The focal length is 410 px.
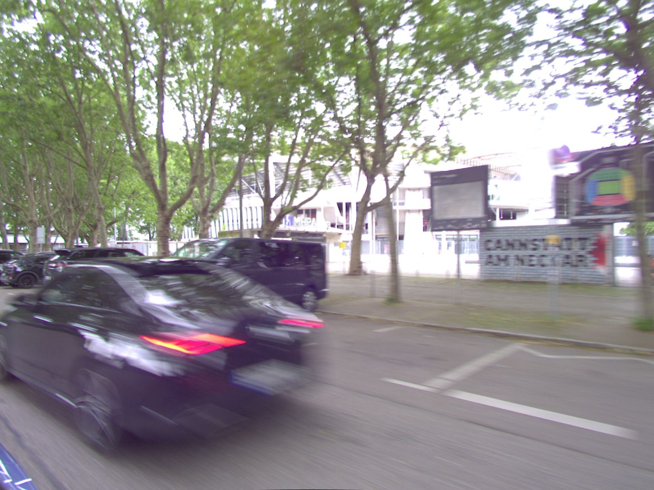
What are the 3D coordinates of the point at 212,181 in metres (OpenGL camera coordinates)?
(-8.25, 4.41, -29.00)

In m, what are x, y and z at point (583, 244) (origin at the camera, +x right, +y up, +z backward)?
(10.01, 0.02, -16.29)

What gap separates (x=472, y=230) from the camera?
18.7 metres

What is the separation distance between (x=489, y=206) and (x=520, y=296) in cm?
595

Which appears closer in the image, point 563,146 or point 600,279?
point 563,146

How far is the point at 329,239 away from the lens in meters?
43.3

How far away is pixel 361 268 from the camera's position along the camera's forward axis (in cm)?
2103

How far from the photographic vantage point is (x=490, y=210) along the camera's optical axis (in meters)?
18.3

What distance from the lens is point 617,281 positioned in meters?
17.8

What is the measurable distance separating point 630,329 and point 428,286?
29.1 ft

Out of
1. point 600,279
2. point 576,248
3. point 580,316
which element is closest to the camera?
point 580,316

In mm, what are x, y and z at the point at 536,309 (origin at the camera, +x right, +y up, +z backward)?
(5233, -1570, -10402)

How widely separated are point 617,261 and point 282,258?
53.4ft

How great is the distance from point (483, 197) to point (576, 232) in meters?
3.83

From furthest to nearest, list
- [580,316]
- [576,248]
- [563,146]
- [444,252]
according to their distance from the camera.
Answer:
[444,252]
[576,248]
[580,316]
[563,146]

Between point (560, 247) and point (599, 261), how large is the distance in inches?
56.6

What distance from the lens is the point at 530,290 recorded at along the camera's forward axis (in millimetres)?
14519

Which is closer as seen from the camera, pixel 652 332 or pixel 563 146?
pixel 652 332

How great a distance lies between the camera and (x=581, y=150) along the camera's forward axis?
872 cm

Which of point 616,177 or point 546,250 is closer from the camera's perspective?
point 616,177

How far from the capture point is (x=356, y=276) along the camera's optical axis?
2083 cm

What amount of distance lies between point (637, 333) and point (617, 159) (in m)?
10.1

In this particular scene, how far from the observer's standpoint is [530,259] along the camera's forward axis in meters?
17.7
